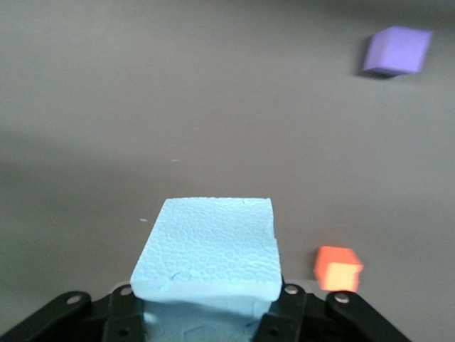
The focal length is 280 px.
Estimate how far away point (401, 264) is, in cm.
58.3
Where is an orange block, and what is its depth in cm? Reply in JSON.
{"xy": [340, 268], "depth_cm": 52.5}
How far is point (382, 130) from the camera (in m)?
0.513
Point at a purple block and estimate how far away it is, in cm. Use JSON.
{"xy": [397, 50], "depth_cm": 42.3}
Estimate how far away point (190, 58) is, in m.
0.495
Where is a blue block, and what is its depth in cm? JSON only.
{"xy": [206, 256], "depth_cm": 11.0}
